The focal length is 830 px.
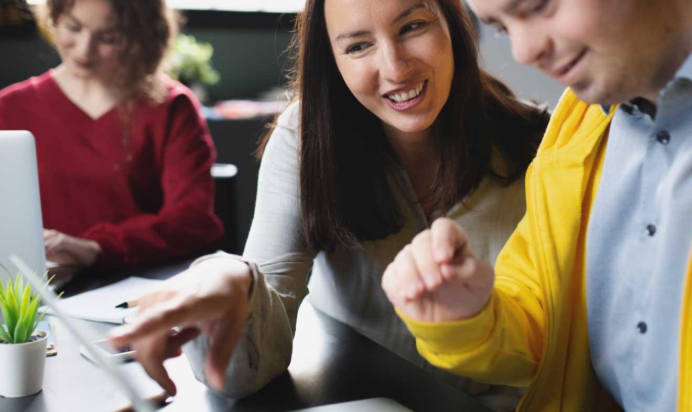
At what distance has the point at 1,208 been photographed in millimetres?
1422

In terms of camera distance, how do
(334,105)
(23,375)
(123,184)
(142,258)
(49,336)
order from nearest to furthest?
(23,375), (49,336), (334,105), (142,258), (123,184)

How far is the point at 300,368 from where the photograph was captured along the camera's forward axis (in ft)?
3.84

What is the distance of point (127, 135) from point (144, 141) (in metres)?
0.05

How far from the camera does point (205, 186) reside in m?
2.36

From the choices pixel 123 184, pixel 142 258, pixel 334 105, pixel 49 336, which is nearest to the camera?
pixel 49 336

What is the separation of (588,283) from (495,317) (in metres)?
0.18

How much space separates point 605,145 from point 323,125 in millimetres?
532

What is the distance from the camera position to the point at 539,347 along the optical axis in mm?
1148

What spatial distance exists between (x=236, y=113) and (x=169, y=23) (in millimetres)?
1419

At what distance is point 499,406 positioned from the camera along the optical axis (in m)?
1.43

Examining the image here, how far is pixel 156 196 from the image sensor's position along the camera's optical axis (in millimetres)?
2511

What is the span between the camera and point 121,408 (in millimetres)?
1011

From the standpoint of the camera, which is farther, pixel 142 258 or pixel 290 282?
pixel 142 258

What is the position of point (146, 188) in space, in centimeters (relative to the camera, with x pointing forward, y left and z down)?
(249, 59, -5)

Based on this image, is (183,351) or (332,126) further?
(332,126)

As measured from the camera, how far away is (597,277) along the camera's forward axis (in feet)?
3.62

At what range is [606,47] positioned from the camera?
0.81m

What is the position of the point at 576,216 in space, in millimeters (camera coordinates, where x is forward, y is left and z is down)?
(1119, -315, 14)

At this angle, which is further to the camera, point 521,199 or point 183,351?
point 521,199

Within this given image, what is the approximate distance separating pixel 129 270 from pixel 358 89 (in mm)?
677

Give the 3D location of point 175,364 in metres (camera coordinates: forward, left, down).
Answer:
(1.20, 0.24, 0.23)

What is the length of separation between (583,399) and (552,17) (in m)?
0.60
